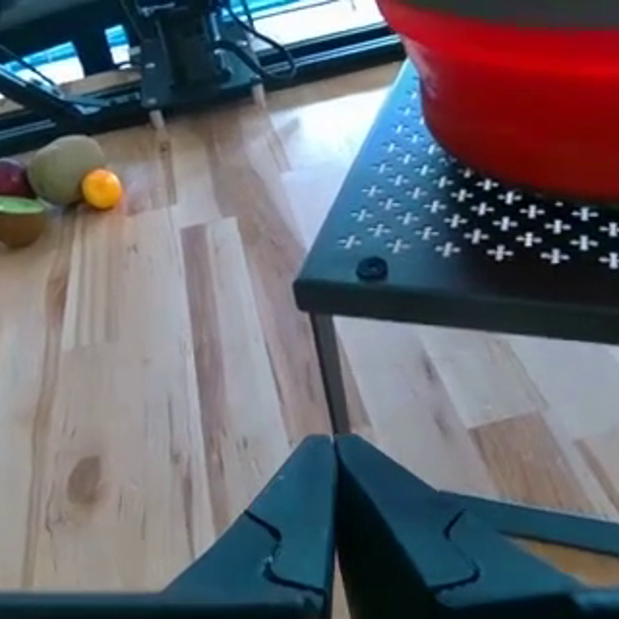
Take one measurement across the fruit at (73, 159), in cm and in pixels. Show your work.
Real span ≈ 6.9 cm
Opposite edges: (38, 195), (94, 139)
Apparent span = √((94 − 38)² + (195 − 139)²) = 79 px
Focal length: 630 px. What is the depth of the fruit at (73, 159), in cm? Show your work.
Depth = focal length × real span / apparent span = 630 × 6.9 / 79 = 55.0 cm
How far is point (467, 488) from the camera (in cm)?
28.8
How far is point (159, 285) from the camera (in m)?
0.444
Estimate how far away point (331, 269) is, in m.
0.201
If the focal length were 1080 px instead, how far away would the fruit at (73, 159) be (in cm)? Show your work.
Depth = focal length × real span / apparent span = 1080 × 6.9 / 79 = 94.3 cm
